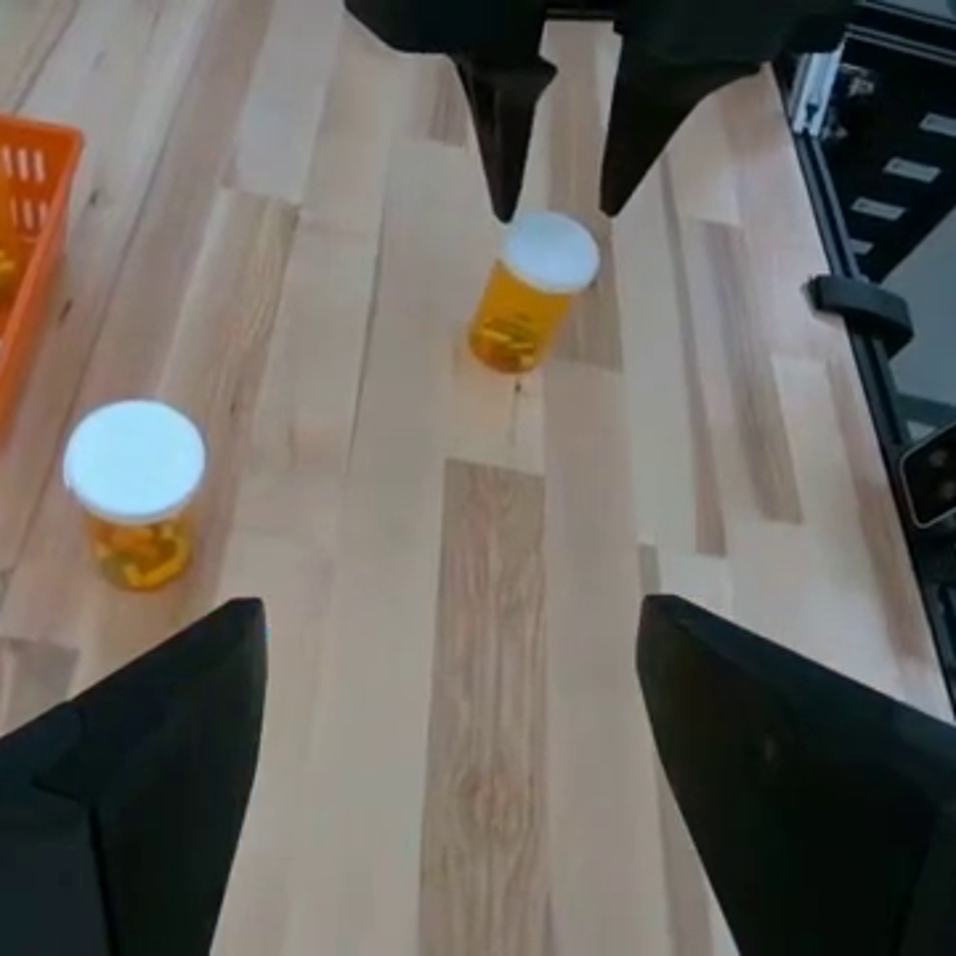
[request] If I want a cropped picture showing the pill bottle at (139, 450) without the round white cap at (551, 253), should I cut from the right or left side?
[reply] right
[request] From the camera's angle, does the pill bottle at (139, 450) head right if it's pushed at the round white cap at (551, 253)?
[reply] yes
